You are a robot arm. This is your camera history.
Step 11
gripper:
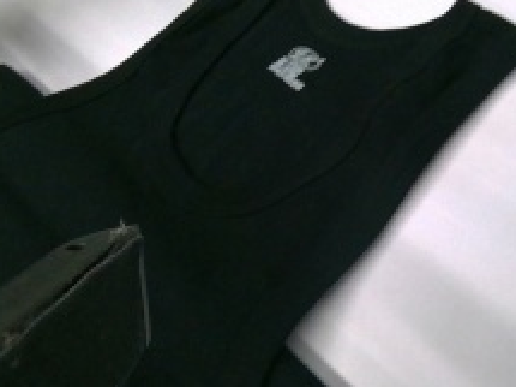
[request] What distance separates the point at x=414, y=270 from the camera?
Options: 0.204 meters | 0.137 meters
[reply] 0.204 meters
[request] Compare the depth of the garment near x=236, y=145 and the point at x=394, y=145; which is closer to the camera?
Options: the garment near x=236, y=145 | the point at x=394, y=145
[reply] the point at x=394, y=145
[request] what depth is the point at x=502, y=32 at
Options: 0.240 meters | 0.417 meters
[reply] 0.240 meters
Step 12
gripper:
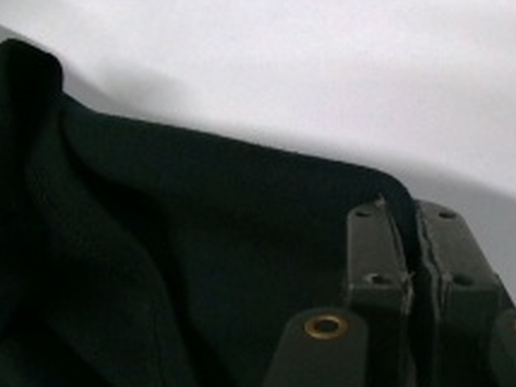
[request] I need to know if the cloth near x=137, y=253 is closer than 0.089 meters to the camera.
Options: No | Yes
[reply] No
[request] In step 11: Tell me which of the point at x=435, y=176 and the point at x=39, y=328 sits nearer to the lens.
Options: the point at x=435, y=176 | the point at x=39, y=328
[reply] the point at x=39, y=328
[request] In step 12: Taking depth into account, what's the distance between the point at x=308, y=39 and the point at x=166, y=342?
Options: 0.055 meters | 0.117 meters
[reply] 0.117 meters
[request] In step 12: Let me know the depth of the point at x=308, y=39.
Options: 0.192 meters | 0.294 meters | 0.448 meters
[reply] 0.192 meters
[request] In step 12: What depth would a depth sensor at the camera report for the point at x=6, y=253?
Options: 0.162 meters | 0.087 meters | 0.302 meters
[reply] 0.162 meters
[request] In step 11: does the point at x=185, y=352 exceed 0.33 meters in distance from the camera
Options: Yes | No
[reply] No
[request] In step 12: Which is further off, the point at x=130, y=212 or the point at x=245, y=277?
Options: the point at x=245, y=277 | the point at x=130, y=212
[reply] the point at x=130, y=212
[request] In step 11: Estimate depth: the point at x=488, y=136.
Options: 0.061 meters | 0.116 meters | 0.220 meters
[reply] 0.220 meters
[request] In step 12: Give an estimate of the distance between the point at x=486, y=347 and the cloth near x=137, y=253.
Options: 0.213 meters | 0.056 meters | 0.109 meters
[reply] 0.109 meters
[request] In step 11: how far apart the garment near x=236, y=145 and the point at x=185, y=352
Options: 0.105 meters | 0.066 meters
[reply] 0.105 meters
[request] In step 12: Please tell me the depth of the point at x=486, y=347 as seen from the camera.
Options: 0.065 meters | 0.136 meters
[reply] 0.065 meters
